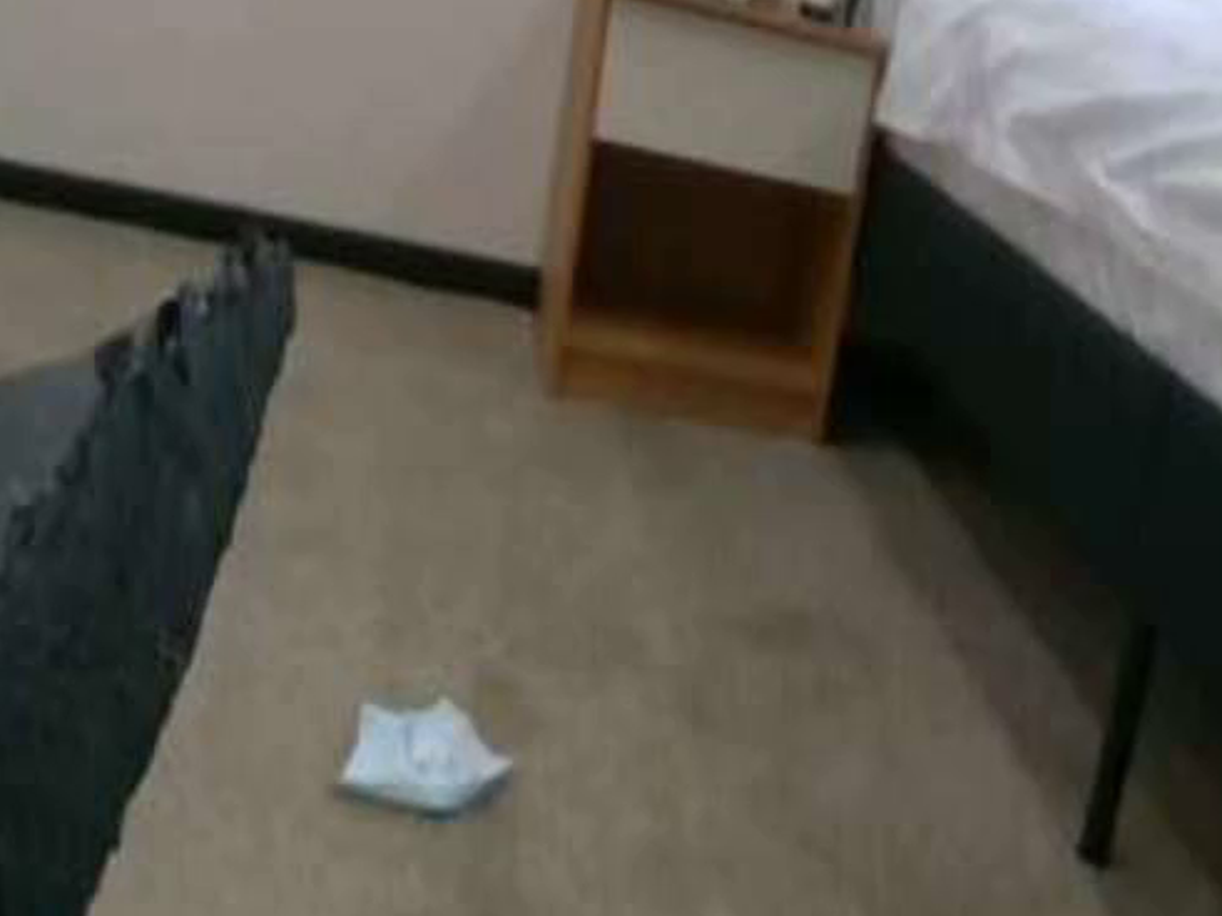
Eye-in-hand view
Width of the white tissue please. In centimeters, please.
11.7 centimeters
